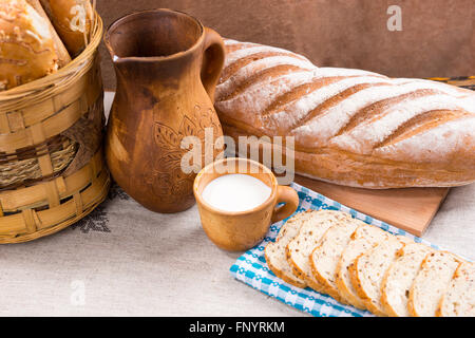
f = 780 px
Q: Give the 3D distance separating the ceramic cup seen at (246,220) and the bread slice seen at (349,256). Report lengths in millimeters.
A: 115 millimetres
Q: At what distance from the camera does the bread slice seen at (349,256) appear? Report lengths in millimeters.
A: 820 millimetres
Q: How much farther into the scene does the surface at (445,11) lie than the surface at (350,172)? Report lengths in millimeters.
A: 255 millimetres
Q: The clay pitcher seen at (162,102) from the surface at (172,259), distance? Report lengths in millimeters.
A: 178 millimetres
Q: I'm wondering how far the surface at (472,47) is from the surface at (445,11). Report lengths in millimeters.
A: 82 millimetres
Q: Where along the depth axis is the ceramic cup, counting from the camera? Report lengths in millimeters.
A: 833 millimetres
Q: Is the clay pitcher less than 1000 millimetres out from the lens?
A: yes
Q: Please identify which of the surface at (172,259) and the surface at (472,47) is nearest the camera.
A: the surface at (172,259)
